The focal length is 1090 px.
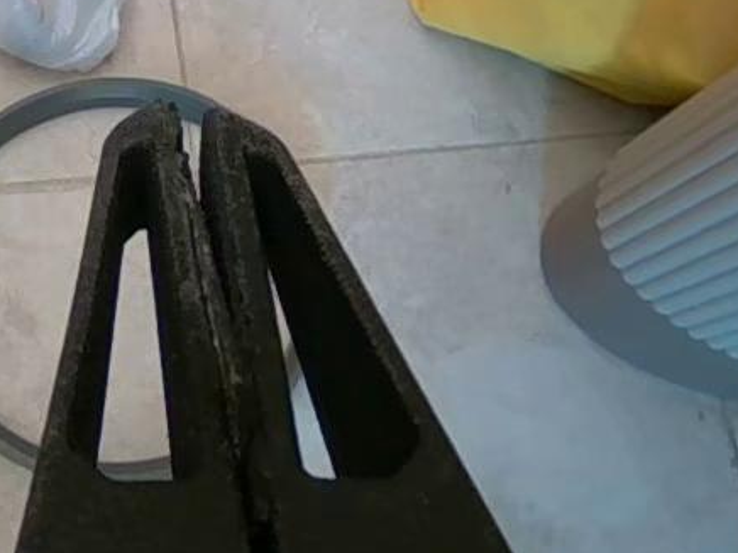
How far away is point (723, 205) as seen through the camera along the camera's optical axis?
1.826 feet

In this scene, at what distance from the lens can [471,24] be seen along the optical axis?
718mm

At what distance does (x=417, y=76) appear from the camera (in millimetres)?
756

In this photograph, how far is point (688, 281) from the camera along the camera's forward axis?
2.054ft

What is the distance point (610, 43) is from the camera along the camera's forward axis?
26.21 inches

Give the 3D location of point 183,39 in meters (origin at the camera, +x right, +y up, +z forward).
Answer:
(-0.123, 0.159, 0.718)

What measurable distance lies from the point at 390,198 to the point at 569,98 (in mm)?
145

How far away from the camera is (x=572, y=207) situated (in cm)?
71.5

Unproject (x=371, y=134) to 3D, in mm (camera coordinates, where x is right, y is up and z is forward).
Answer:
(-1, 95, 740)

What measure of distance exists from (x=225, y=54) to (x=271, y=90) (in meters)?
0.039

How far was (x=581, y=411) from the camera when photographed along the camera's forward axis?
0.746 meters

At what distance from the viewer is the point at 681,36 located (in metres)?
0.627

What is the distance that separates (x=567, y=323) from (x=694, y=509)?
5.33 inches

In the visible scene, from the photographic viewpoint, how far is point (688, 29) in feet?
2.025

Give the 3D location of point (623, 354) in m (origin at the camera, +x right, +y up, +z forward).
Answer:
(0.154, -0.047, 0.751)
